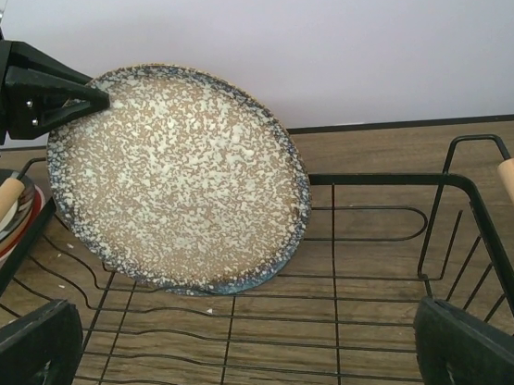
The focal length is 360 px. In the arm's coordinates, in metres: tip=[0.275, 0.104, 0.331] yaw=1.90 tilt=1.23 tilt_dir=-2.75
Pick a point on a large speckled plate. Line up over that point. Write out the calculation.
Large speckled plate: pixel (180, 182)
Going straight down, the gripper lands: below the picture
Offset right in the picture ≈ -0.097 m
Offset up in the picture ≈ 0.224 m
Picture right, in the arm's axes = (cos(yaw), sin(yaw)) = (cos(1.90), sin(1.90)) = (-0.323, 0.946)
Picture up, in the arm's axes = (-sin(yaw), cos(yaw)) = (-0.946, -0.323)
Move = offset right × picture right + offset up × picture up = -0.097 × (-0.323, 0.946) + 0.224 × (-0.946, -0.323) = (-0.181, -0.164) m
Target = tip + move = (0.275, 0.104) + (-0.181, -0.164) = (0.094, -0.060) m
Distance to move = √((-0.181)² + (-0.164)²) = 0.244 m
Lined up already (within 0.02 m)? 0.244 ≥ 0.02, so no
